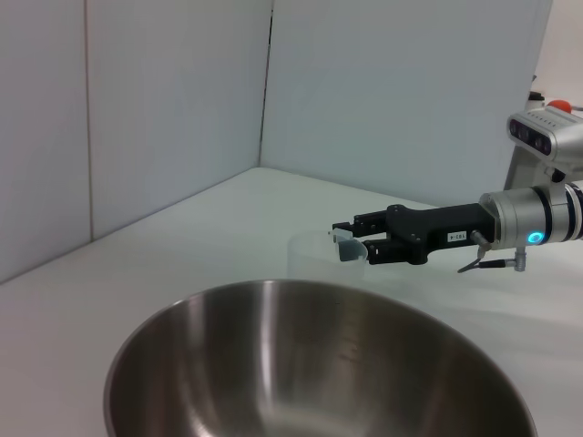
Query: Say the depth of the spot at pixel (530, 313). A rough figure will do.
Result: Roughly 0.57 meters from the viewpoint.
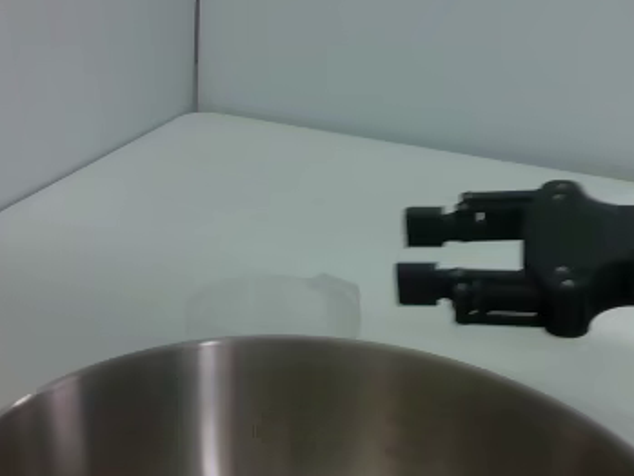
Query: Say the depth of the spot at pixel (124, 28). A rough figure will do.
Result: Roughly 0.84 meters from the viewpoint.
